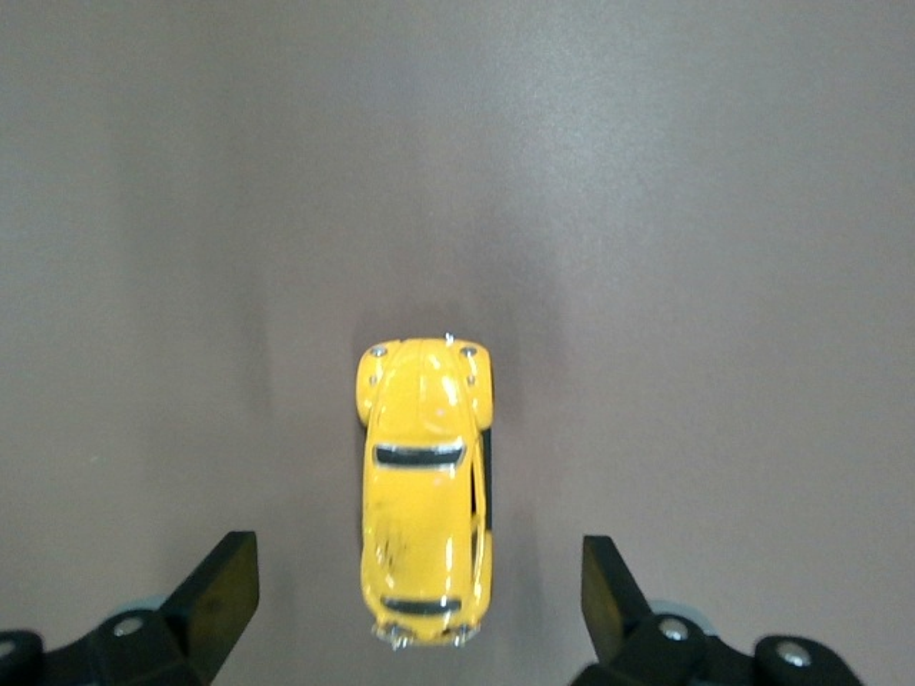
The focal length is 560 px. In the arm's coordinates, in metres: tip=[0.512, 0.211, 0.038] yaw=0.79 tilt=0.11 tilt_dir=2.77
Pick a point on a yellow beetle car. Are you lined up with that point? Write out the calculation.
Yellow beetle car: at (423, 389)
Spot straight below the gripper: (425, 544)
Offset right in the picture: about 0.000 m
Offset up in the picture: about 0.046 m
Picture right, in the arm's axes = (cos(yaw), sin(yaw)) = (cos(0.79), sin(0.79)) = (0.704, 0.710)
Picture up, in the arm's axes = (-sin(yaw), cos(yaw)) = (-0.710, 0.704)
Move = offset right * picture right + offset up * picture up = 0.000 * (0.704, 0.710) + 0.046 * (-0.710, 0.704) = (-0.033, 0.032) m
New position = tip + move = (0.512, 0.211) + (-0.033, 0.032) = (0.479, 0.243) m
Distance to move = sqrt((-0.033)^2 + 0.032^2) = 0.046 m
Lined up (within 0.02 m)? 0.046 >= 0.02, so no
